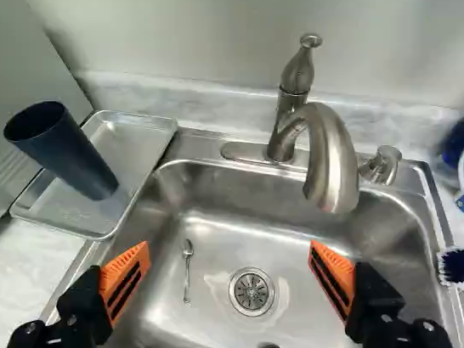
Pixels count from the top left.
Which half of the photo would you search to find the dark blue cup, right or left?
left
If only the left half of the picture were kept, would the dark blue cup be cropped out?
no
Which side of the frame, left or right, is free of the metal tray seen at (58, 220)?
right
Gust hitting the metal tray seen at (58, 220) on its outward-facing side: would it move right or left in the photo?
right
